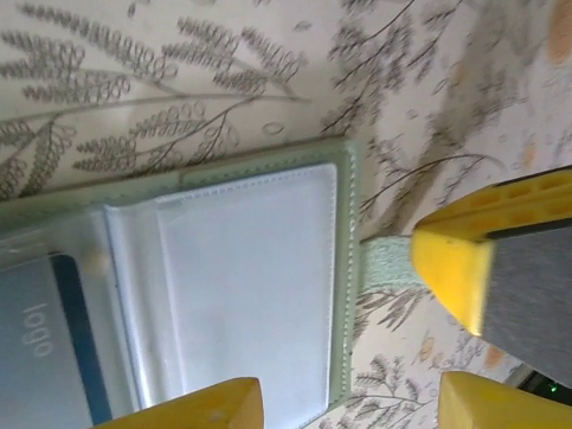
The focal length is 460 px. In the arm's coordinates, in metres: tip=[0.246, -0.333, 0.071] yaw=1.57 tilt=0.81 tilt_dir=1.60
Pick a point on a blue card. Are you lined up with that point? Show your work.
Blue card: pixel (31, 347)
Going straight down, the gripper lands at: (214, 303)
Gap right in the picture ~ -0.042 m
Gap up in the picture ~ 0.009 m (measured in the arm's xy plane; from this camera angle, the point appears below the landing spot)
Picture right, in the arm's axes = (cos(yaw), sin(yaw)) = (cos(1.57), sin(1.57)) = (0.001, 1.000)
Picture up, in the arm's axes = (-sin(yaw), cos(yaw)) = (-1.000, 0.001)
Move = gap right * picture right + gap up * picture up = -0.042 * (0.001, 1.000) + 0.009 * (-1.000, 0.001) = (-0.009, -0.042) m
New position = tip + move = (0.246, -0.333) + (-0.009, -0.042) = (0.237, -0.375) m
Distance to move = sqrt((-0.009)**2 + (-0.042)**2) = 0.043 m
Lined up (within 0.02 m)? 0.043 >= 0.02, so no
